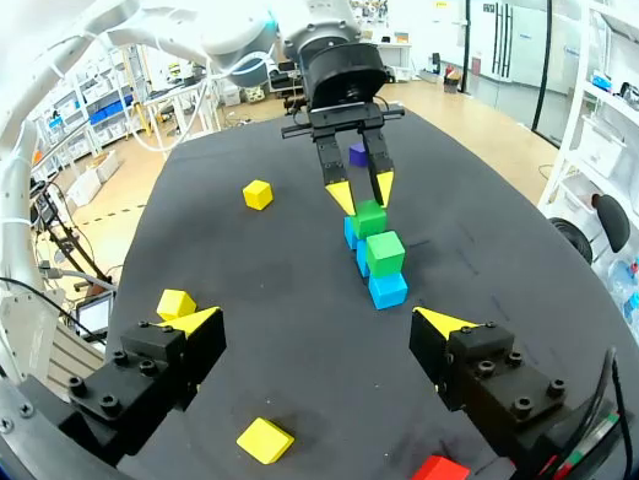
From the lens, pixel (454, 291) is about 0.256 m away.
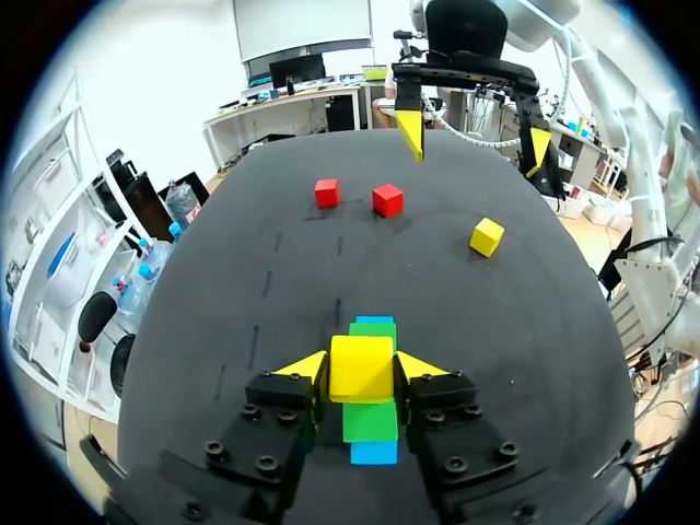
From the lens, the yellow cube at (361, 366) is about 0.103 m away.
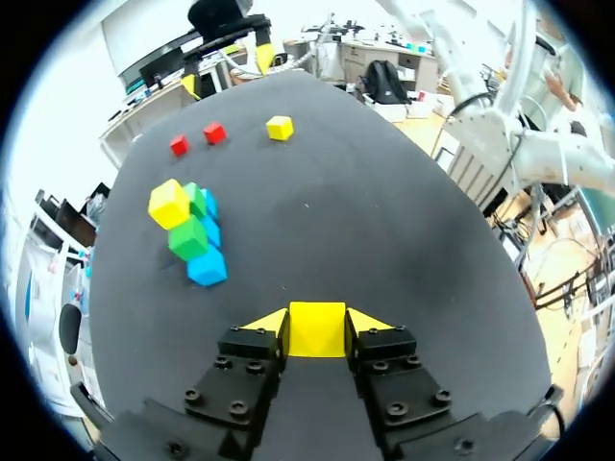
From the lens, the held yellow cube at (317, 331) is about 0.110 m away.
